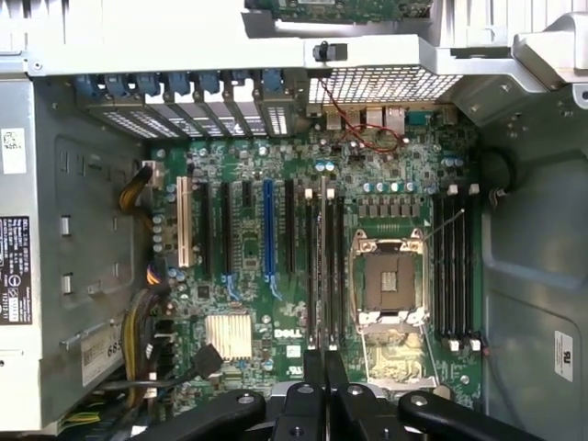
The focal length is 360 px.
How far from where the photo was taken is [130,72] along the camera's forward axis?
20.6 cm

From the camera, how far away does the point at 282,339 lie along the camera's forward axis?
36.0cm

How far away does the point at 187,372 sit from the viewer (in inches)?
11.69

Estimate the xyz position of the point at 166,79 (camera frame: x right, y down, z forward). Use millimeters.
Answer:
(-84, -97, 240)

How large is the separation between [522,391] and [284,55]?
0.319 metres

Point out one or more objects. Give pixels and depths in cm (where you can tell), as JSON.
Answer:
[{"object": "ram", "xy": [324, 266]}, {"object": "CPU socket", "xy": [389, 282], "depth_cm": 35.6}]

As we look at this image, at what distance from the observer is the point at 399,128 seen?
326mm

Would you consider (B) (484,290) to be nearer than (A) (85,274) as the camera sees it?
No

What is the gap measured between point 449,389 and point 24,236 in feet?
1.248

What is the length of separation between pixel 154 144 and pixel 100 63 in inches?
6.16

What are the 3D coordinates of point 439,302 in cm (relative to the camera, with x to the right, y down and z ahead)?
(14.4, 7.7, 35.4)

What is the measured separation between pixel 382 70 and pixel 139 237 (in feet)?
0.844

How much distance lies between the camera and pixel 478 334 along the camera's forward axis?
348 mm

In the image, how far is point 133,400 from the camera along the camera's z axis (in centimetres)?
28.7

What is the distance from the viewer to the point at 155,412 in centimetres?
32.9

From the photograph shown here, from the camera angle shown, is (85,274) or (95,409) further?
(95,409)

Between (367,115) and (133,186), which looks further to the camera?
(367,115)

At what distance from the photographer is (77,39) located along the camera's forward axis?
0.372m
